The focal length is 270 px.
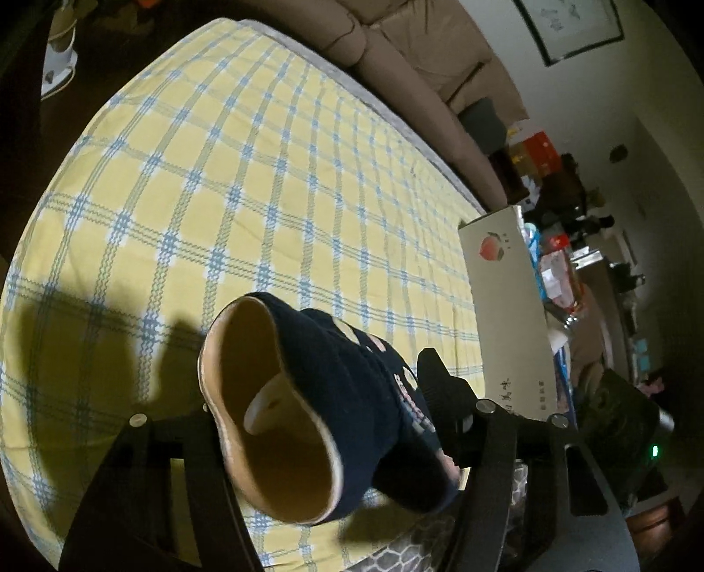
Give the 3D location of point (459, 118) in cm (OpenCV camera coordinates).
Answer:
(61.8, -93.2, 123.4)

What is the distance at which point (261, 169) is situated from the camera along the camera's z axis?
0.173 metres

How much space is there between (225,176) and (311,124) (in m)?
0.129

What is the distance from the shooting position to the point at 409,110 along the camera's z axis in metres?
0.824

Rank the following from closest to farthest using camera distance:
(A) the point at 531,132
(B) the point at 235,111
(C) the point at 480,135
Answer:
(B) the point at 235,111, (C) the point at 480,135, (A) the point at 531,132

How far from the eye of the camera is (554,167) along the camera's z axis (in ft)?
5.545

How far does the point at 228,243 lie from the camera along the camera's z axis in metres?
0.141

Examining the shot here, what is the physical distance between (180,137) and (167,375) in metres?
0.141

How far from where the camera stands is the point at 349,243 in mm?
216

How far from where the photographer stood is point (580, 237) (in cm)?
236.0

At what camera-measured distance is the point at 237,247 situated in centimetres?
14.5

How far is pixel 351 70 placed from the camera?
2.258 ft

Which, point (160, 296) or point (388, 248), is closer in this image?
point (160, 296)

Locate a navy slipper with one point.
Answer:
(352, 369)

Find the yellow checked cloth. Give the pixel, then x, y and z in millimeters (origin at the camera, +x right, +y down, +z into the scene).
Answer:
(264, 176), at (-60, -75, 173)

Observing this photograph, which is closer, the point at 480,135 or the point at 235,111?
the point at 235,111

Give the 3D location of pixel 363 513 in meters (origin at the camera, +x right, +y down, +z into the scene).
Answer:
(0.009, 0.161, 0.140)

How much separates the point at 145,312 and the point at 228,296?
46 millimetres

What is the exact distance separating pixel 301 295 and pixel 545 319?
335 mm
